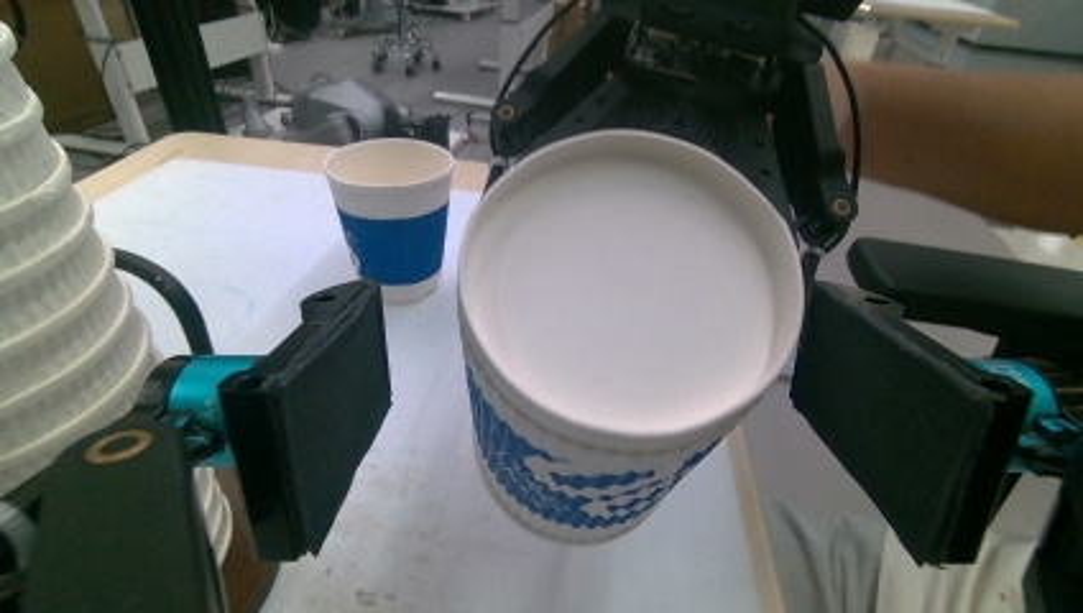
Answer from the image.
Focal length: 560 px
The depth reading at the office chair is 329.3cm.
